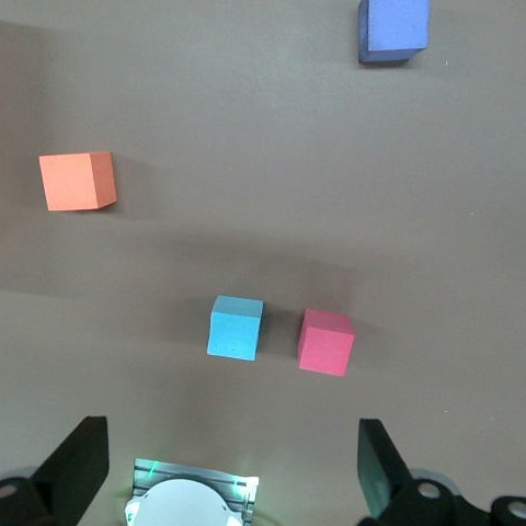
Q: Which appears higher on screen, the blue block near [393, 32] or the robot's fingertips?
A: the blue block near [393, 32]
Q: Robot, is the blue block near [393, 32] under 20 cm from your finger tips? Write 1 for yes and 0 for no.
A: 0
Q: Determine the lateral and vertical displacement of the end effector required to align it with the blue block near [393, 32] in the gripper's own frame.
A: 14.1 cm right, 27.4 cm up
